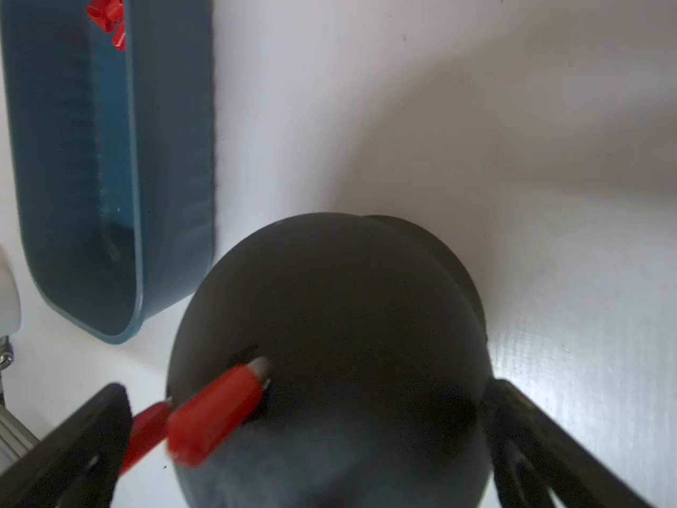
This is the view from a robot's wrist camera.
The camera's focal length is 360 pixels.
In the gripper's forward direction, the gap from the tips to the blue tray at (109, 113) measures 24.8 cm.
Relative to the gripper, the blue tray is on the left.
Viewed through the wrist-mounted camera, the blue tray is displaced vertically from the gripper's boresight by 1.3 cm up.
